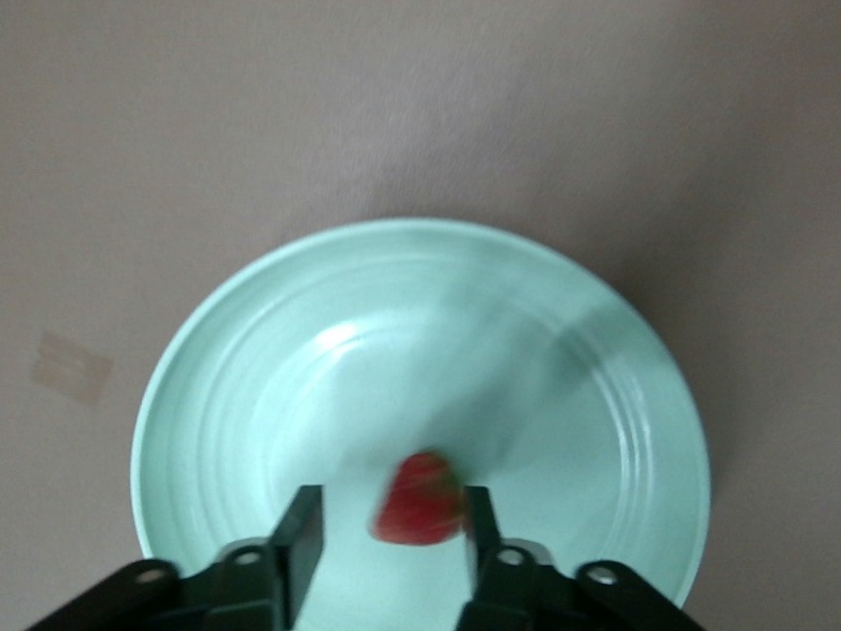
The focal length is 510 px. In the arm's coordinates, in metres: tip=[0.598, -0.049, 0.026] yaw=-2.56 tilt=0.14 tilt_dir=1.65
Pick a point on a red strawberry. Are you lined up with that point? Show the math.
Red strawberry: at (422, 512)
Going straight down, the gripper lands at: (399, 484)
Gap right in the picture ~ 0.008 m
Gap up in the picture ~ -0.008 m
Picture right, in the arm's axes = (cos(yaw), sin(yaw)) = (cos(-2.56), sin(-2.56)) = (-0.836, -0.549)
Picture up, in the arm's axes = (-sin(yaw), cos(yaw)) = (0.549, -0.836)
Move = gap right * picture right + gap up * picture up = 0.008 * (-0.836, -0.549) + (-0.008) * (0.549, -0.836) = (-0.011, 0.002) m
Target = tip + move = (0.598, -0.049) + (-0.011, 0.002) = (0.587, -0.047) m
Distance to move = sqrt((-0.011)**2 + 0.002**2) = 0.011 m
Lined up (within 0.02 m)? 0.011 < 0.02, so yes
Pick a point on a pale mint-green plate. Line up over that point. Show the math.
Pale mint-green plate: at (372, 342)
Going straight down, the gripper lands at: (399, 484)
Gap right in the picture ~ -0.009 m
Gap up in the picture ~ 0.049 m
Picture right, in the arm's axes = (cos(yaw), sin(yaw)) = (cos(-2.56), sin(-2.56)) = (-0.836, -0.549)
Picture up, in the arm's axes = (-sin(yaw), cos(yaw)) = (0.549, -0.836)
Move = gap right * picture right + gap up * picture up = -0.009 * (-0.836, -0.549) + 0.049 * (0.549, -0.836) = (0.034, -0.036) m
Target = tip + move = (0.598, -0.049) + (0.034, -0.036) = (0.632, -0.085) m
Distance to move = sqrt(0.034**2 + (-0.036)**2) = 0.050 m
Lined up already (within 0.02 m)? 0.050 >= 0.02, so no
